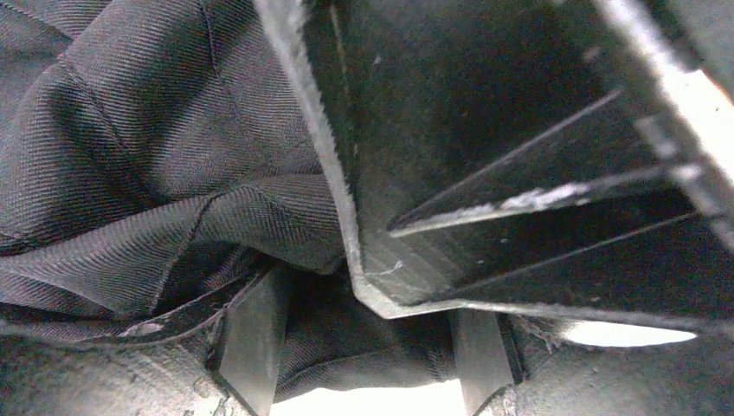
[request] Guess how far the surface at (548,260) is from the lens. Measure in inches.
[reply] Approximately 2.4 inches.
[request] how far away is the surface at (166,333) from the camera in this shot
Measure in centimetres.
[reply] Looks like 6.9 centimetres.
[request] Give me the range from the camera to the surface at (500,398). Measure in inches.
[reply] About 2.9 inches from the camera.
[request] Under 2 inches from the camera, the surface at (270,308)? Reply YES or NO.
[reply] NO
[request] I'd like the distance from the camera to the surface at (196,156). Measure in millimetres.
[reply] The surface at (196,156) sits about 123 millimetres away.
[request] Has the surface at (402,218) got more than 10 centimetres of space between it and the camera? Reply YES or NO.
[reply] NO
